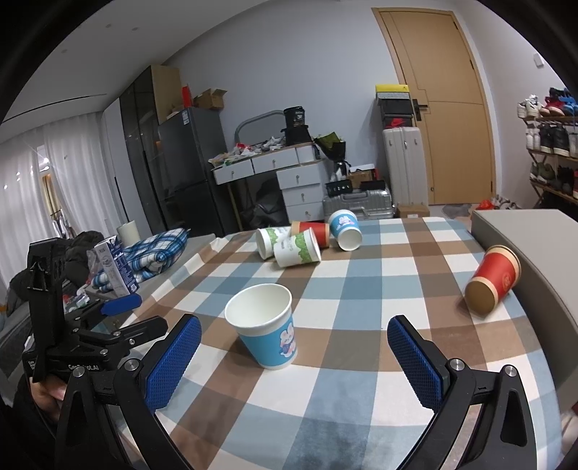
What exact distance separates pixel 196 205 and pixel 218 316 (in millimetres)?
2013

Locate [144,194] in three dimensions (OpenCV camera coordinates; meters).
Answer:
(-1.964, -0.743, 2.360)

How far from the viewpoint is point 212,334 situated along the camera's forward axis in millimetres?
311

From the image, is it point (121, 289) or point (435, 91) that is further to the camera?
point (435, 91)

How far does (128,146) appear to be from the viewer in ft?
6.878

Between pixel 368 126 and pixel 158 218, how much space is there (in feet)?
8.632

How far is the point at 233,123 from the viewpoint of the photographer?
207.4cm

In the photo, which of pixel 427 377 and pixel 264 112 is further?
pixel 264 112

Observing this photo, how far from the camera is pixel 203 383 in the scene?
22.5cm

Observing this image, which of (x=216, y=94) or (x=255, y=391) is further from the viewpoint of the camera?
(x=216, y=94)

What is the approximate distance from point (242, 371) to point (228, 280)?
257 mm

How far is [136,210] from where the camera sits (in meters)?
2.467

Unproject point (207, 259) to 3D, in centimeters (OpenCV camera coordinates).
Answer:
(-25.0, 2.3, 60.0)

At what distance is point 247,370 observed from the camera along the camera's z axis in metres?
0.239

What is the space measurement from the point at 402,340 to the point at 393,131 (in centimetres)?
164.7

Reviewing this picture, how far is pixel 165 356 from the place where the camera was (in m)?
0.070

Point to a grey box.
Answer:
(531,253)

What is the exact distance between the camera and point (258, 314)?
0.250m
